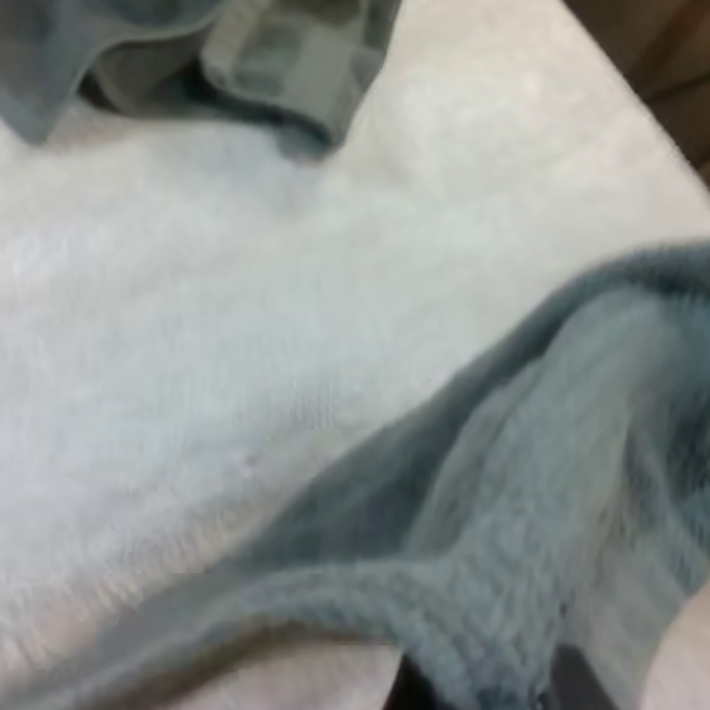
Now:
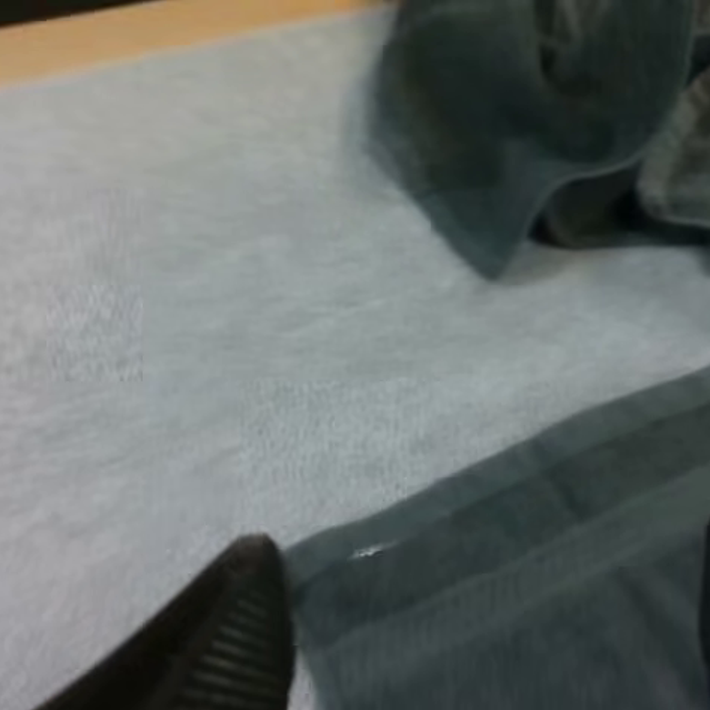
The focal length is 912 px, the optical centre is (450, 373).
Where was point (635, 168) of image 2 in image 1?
[199, 37]
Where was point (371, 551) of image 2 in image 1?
out of view
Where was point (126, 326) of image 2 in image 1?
out of view
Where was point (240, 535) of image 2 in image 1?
out of view
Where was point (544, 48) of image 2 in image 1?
out of view
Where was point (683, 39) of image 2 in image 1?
out of view
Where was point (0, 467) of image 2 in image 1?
out of view
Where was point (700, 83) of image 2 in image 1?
out of view
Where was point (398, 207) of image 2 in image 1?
out of view
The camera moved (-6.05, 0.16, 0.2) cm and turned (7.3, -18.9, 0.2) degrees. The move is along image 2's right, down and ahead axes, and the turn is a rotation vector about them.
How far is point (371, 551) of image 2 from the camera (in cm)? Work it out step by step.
In image 1: out of view, so can't triangulate
Estimated depth: about 36.7 cm
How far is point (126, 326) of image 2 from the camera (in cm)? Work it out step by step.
In image 1: out of view, so can't triangulate
Estimated depth: about 41.7 cm
